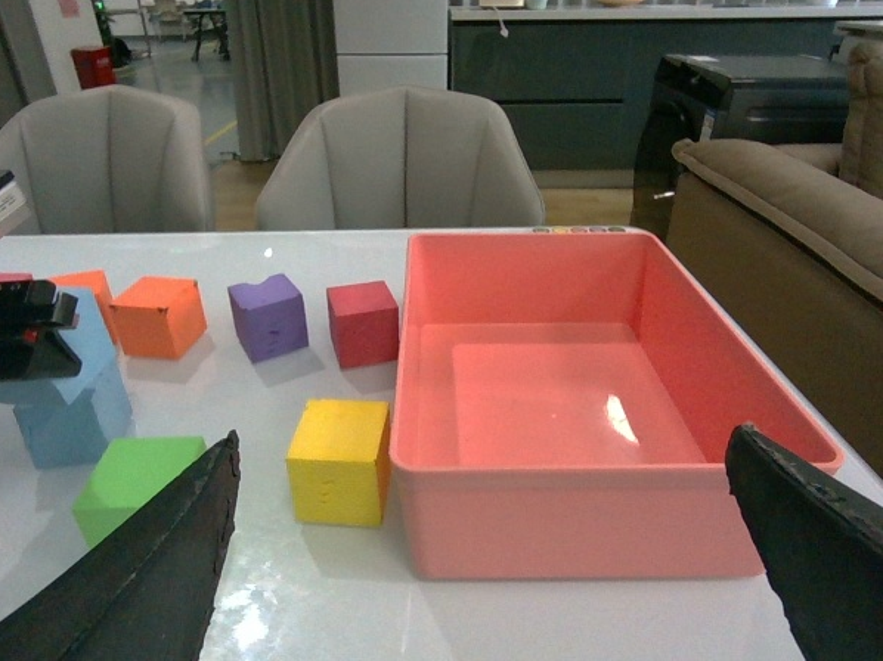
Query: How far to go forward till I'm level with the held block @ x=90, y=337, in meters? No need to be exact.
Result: Around 0.28 meters
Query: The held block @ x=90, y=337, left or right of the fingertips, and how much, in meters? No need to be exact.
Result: 0.24 meters left
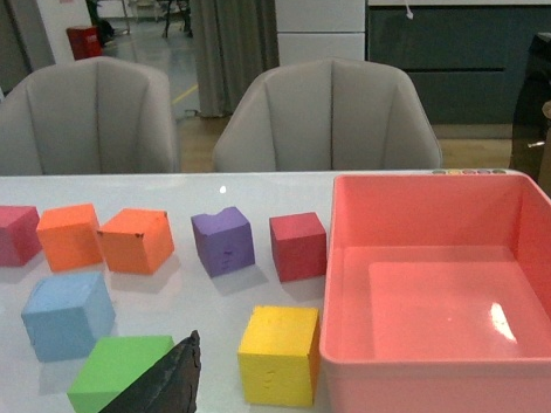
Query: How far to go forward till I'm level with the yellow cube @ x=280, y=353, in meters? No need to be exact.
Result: Around 0.20 meters
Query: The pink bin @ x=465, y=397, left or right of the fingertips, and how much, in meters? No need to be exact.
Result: 0.08 meters right
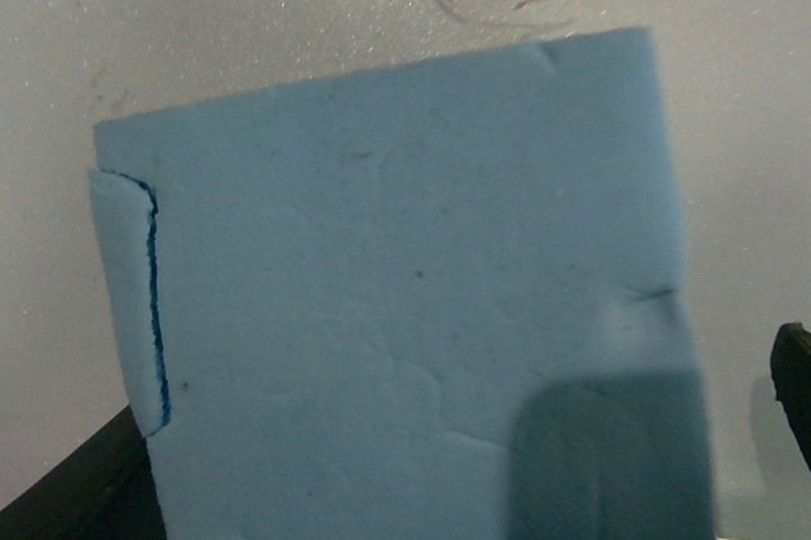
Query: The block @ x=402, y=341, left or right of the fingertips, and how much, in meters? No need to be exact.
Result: 0.01 meters left
